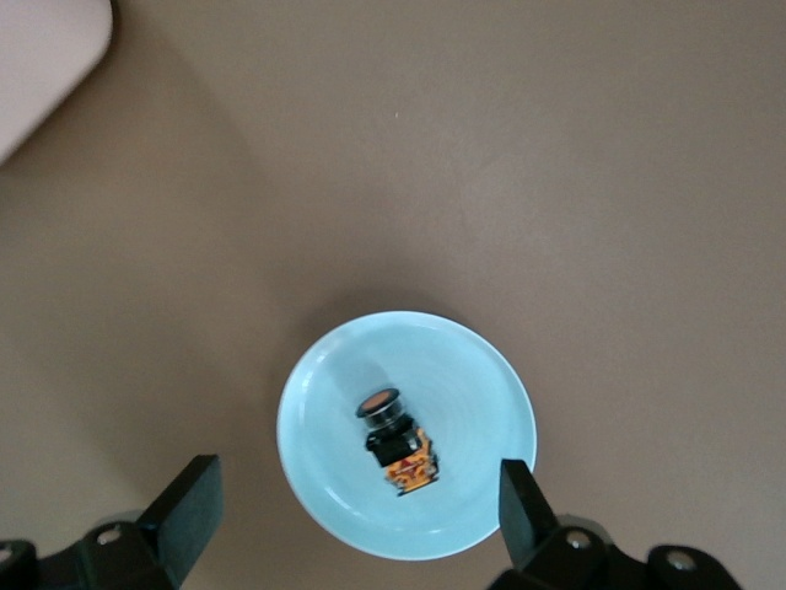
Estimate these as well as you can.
* **forward reach from the jaw tips to the plate at (326, 400) (centimeters):** 17.8
* **fingertips to the switch at (396, 439) along approach axis (centimeters):** 15.4
* **the plate at (326, 400) left/right of gripper:** left
